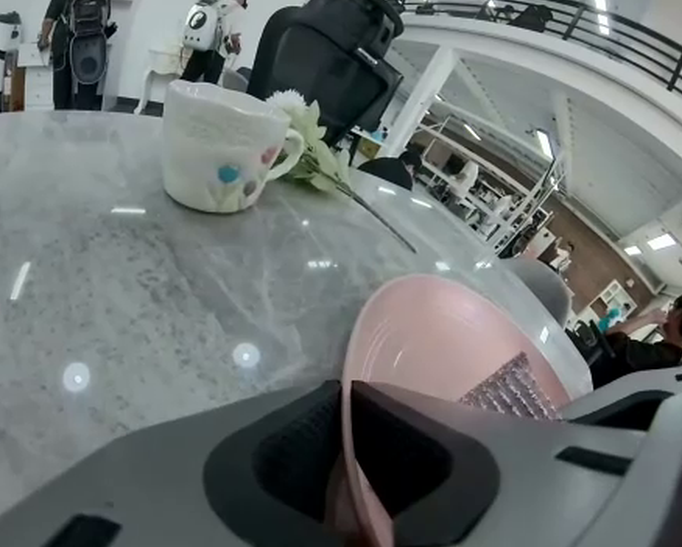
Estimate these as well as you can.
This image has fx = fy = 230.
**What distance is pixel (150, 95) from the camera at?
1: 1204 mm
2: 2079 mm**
2

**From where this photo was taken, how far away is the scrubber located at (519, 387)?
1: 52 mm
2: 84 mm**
2

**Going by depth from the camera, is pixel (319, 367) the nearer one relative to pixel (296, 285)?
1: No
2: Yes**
2

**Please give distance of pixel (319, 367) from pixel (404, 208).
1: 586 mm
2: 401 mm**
2

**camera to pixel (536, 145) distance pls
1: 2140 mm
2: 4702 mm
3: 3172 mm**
3

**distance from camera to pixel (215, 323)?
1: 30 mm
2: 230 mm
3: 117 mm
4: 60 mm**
3

